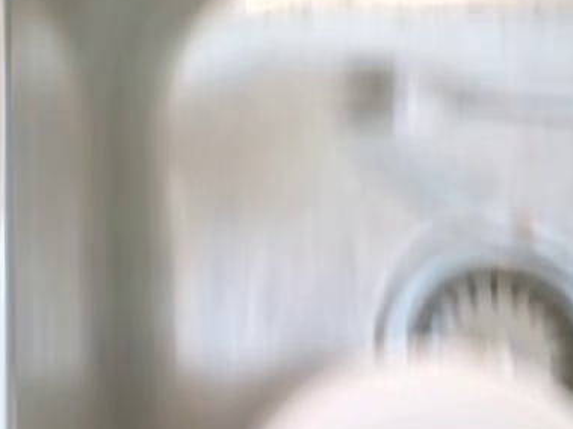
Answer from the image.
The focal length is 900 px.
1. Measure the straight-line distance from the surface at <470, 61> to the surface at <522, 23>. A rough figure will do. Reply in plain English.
Somewhere around 4cm.
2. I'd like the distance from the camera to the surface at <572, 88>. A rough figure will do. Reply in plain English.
Estimated at 51cm.
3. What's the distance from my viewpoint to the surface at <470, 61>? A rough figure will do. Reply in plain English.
The depth is 50cm.
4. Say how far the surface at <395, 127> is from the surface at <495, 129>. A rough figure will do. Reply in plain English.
Straight line: 6cm.
